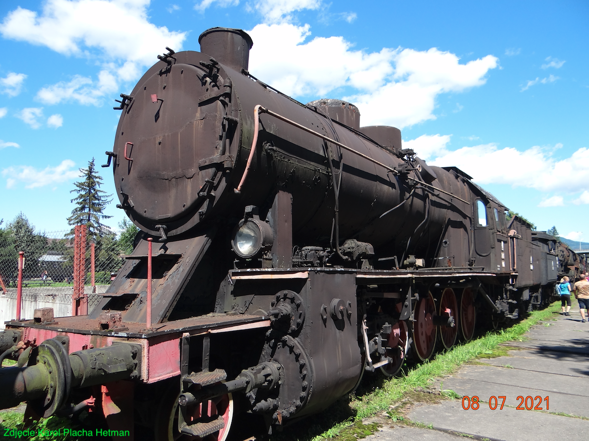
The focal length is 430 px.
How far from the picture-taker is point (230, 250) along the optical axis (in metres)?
3.99

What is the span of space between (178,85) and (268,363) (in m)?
2.70

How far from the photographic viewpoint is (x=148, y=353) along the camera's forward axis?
260cm

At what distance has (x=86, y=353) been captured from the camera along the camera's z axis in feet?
8.18

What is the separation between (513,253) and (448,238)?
293 cm

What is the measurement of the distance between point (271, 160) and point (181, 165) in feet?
2.69

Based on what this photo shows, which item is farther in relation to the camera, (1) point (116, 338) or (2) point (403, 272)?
(2) point (403, 272)

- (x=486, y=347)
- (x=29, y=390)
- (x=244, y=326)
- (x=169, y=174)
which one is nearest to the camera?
(x=29, y=390)

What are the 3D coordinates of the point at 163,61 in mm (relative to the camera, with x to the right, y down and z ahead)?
(-1314, -1599, 4301)

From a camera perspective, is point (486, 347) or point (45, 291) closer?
point (486, 347)

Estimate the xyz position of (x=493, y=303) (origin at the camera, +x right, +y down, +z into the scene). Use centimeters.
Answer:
(404, 168, 870)

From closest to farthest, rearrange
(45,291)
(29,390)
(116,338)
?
(29,390) → (116,338) → (45,291)

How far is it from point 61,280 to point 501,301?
9.30 meters

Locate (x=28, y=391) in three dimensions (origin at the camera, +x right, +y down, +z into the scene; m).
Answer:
(-1.44, 0.92, 2.32)

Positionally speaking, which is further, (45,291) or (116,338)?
(45,291)

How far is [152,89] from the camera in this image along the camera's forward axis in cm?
438

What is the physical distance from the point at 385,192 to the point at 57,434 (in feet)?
14.4

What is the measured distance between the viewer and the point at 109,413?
272 centimetres

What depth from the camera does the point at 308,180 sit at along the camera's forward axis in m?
4.34

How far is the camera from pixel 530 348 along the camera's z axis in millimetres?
8109

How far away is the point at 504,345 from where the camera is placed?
847 centimetres

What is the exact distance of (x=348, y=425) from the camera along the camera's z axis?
4016 mm

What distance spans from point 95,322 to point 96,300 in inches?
176
